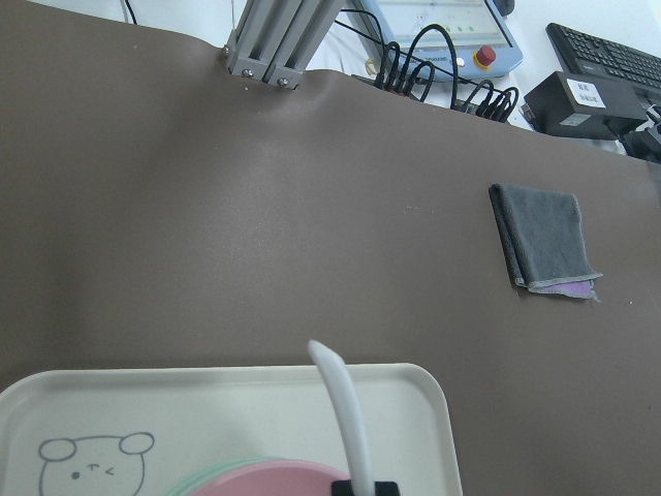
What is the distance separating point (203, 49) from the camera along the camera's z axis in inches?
16.29

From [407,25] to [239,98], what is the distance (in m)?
0.37

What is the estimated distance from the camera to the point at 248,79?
42.4 centimetres

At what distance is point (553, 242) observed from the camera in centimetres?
53.0

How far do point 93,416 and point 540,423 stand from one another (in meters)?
0.37

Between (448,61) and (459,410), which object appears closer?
(459,410)

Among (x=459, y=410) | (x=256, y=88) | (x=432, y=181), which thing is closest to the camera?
(x=459, y=410)

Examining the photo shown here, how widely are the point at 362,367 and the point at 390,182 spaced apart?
0.609 ft

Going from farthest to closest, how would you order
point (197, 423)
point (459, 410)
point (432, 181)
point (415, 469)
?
point (432, 181)
point (459, 410)
point (415, 469)
point (197, 423)

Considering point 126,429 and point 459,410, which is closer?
point 126,429

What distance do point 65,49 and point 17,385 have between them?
248 mm

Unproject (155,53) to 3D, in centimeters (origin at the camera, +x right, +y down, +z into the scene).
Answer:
(-14.4, -16.2, 39.3)

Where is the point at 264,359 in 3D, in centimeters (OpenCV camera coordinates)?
(-4.7, 7.7, 34.0)

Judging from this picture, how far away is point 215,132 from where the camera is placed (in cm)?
39.2

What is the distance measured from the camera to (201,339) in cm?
32.6

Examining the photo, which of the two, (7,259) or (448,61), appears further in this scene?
(448,61)

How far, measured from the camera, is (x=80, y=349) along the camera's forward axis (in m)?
0.29

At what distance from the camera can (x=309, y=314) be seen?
1.212 ft

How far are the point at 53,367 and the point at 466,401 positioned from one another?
0.31m

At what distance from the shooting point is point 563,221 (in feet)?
1.81

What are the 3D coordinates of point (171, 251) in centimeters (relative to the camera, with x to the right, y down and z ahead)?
(-11.2, 0.1, 33.9)

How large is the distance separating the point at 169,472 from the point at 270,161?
24.4 cm

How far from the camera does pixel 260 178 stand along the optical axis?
1.298 ft
